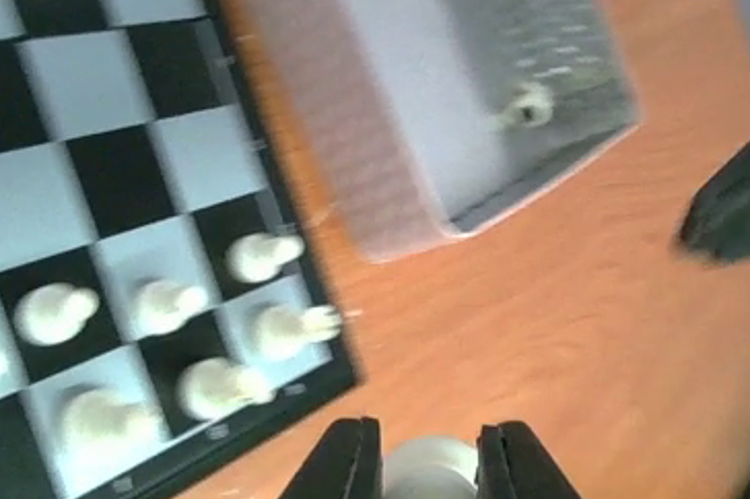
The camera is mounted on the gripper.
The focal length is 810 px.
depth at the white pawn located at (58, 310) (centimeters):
22
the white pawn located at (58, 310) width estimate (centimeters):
2
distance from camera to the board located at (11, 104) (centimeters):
23
